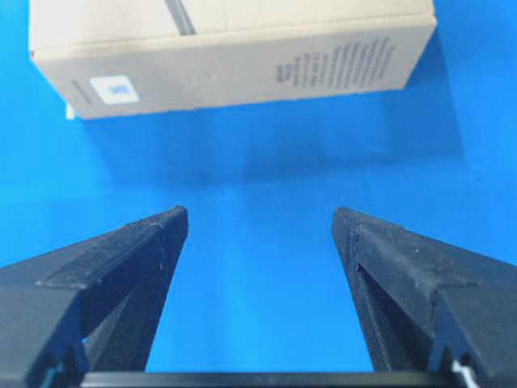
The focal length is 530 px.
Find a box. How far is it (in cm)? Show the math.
Location: (235, 56)
Endpoints: (33, 59), (418, 59)
Apparent span = 418 - 33 = 385 px
True span ≈ 20.9 cm
Distance from the camera = focal length × true span / apparent span = 530 × 20.9 / 385 = 28.8 cm
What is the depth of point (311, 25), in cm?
26.8
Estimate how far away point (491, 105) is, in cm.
32.5
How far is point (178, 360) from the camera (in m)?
0.293
